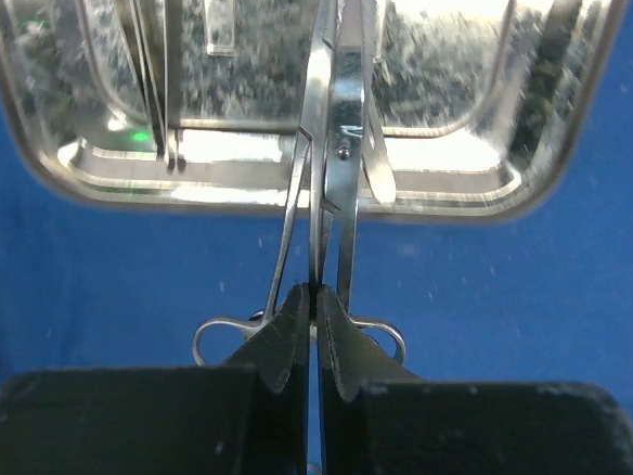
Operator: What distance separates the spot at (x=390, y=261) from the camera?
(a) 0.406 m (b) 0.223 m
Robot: (b)
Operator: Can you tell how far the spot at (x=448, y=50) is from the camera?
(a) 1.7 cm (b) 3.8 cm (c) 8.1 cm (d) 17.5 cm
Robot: (d)
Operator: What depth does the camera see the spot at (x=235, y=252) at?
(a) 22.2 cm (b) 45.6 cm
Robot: (a)
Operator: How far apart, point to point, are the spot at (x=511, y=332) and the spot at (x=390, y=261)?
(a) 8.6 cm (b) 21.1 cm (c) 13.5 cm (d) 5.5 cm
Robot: (a)
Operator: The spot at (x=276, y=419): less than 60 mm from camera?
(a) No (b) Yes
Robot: (b)
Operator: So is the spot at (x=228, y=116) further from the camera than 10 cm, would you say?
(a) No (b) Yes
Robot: (b)
